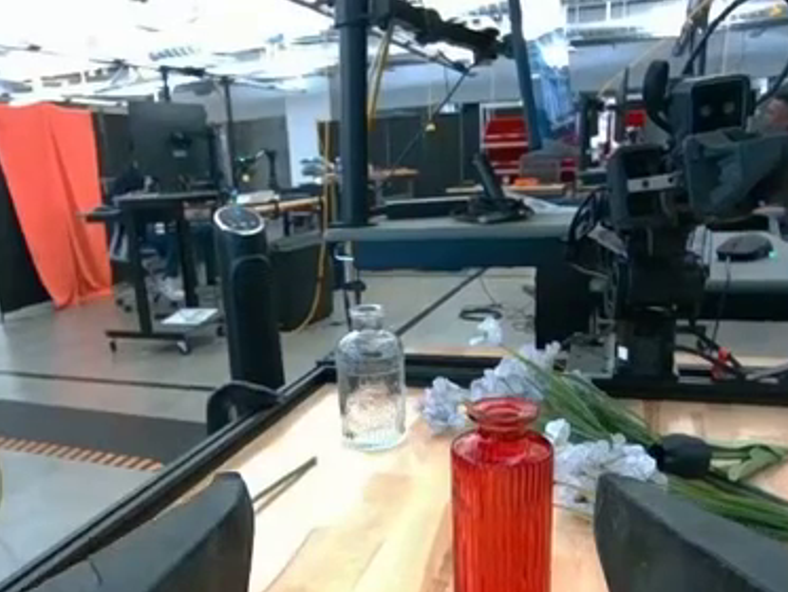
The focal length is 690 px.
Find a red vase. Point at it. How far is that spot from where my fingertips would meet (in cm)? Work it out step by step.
Where the fingertips would meet: pixel (428, 502), depth ≈ 11.0 cm
Red vase: pixel (501, 451), depth ≈ 32.8 cm
Forward = object depth − fingertip depth = 32.8 − 11.0 = 21.8 cm
Right of the fingertips ≈ 5.5 cm
Down from the fingertips ≈ 1.4 cm
Straight-line distance = √(forward² + right² + down²) = √(21.8² + 5.5² + 1.4²) = 22.5 cm
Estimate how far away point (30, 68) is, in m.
5.469
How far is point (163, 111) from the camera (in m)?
3.991
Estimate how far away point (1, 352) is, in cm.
447.0
